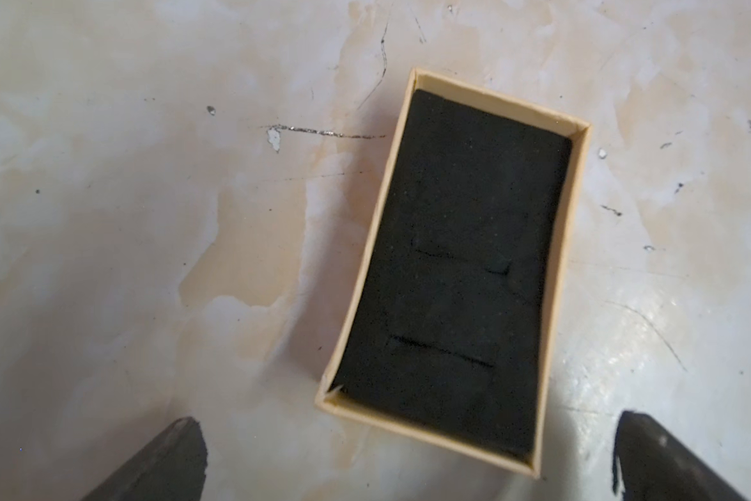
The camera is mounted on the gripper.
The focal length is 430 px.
1. Would the gripper's straight-line trajectory pass more than 1 cm from the box at column 451, row 272? Answer yes or no.
Yes.
2. Relative to the black foam insert at column 471, row 205, is the gripper on the right or the left in this photo?
Left.
3. I need the gripper to get closer to the black foam insert at column 471, row 205. In the image, should it go down or up?
Up.
